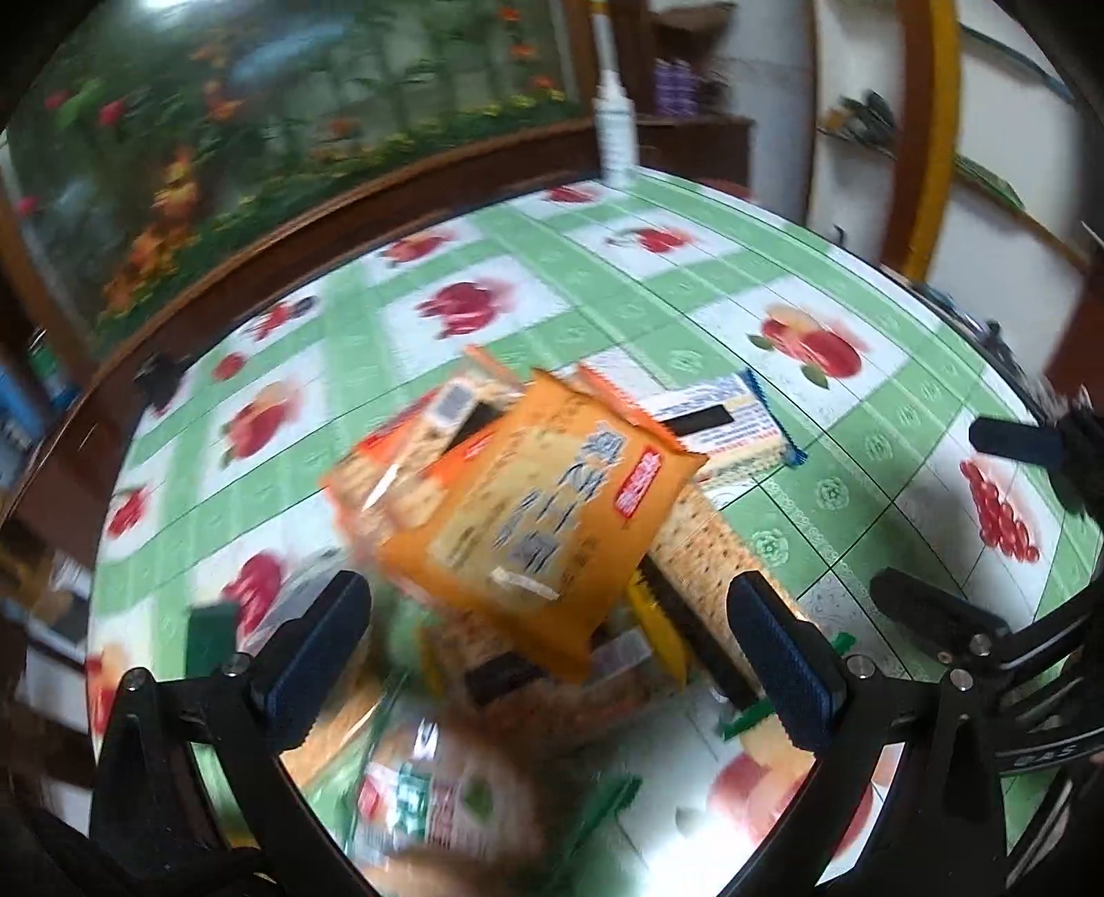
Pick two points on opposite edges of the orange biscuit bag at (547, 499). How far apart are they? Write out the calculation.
True size ≈ 8.5 cm
Opposite edges: (481, 613), (604, 404)
Size in the image = √((604 - 481)² + (613 - 404)²) = 243 px
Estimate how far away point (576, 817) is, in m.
0.10
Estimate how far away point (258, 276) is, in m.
0.84
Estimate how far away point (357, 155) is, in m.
0.83
